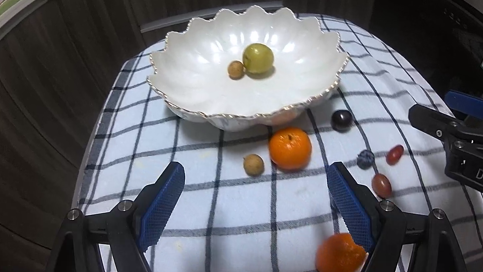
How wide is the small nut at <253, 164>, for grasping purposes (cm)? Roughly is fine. It measures about 2 cm.
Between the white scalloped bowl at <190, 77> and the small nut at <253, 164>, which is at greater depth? Probably the white scalloped bowl.
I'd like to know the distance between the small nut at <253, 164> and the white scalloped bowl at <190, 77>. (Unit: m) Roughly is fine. That's roughly 0.19 m.
